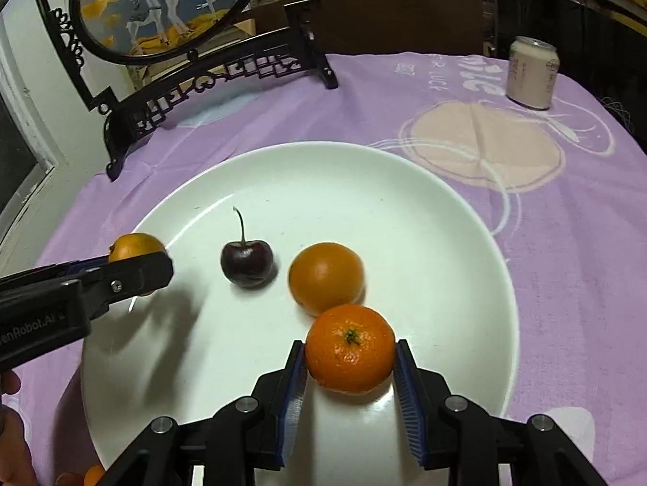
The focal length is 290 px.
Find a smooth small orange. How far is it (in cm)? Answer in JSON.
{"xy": [326, 276], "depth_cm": 13.3}
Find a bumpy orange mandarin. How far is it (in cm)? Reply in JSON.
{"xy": [350, 348], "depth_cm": 10.9}
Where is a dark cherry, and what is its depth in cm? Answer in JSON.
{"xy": [247, 264], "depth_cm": 15.7}
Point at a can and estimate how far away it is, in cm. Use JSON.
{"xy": [532, 73], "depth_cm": 23.8}
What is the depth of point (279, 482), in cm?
11.0
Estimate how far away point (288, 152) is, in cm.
20.1
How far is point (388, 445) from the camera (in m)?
0.11
